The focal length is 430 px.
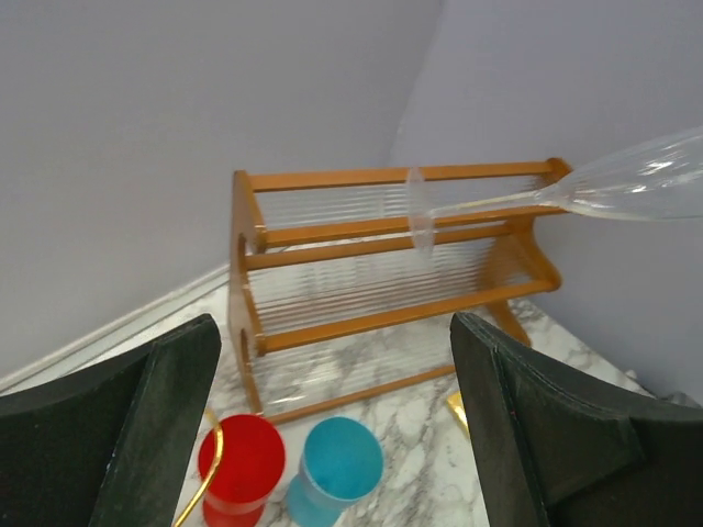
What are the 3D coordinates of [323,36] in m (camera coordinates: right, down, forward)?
(-0.045, -0.325, 0.598)

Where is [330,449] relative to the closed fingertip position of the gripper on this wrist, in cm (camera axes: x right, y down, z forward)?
(-2.1, 18.3, 33.1)

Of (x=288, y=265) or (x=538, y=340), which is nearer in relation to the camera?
(x=288, y=265)

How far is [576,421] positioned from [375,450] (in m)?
0.42

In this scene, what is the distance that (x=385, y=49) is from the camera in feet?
2.38

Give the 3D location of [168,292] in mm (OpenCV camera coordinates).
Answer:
(-303, 38, 696)

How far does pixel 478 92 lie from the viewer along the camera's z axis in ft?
2.62

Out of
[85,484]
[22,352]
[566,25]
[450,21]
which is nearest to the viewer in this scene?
[85,484]

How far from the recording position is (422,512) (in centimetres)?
56.9

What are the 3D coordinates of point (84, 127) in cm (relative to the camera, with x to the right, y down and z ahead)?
(-27.5, -14.3, 43.1)

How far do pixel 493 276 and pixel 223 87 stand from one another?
0.53 meters

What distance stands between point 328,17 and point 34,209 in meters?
0.43

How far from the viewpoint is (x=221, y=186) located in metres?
0.64

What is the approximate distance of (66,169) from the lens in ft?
1.46

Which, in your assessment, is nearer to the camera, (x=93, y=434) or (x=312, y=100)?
(x=93, y=434)

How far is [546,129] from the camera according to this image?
0.75m

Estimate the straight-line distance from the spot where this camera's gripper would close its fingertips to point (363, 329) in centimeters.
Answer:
40.1

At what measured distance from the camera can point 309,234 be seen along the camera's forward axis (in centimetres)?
43.8

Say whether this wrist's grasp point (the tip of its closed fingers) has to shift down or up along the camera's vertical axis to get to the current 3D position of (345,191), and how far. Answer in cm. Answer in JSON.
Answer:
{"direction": "up", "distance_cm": 11.2}

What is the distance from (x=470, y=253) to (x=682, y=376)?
1.480 ft

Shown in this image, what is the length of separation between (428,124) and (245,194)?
582mm

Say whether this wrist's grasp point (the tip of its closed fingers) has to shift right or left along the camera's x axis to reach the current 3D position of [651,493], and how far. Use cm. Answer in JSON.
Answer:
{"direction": "right", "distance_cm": 4.6}

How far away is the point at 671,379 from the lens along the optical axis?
800 millimetres

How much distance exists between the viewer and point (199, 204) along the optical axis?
0.63 m

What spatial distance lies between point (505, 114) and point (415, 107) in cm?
19.7

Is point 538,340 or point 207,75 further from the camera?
point 538,340

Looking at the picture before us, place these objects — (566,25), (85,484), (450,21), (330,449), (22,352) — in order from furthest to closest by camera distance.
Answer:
1. (450,21)
2. (566,25)
3. (22,352)
4. (330,449)
5. (85,484)
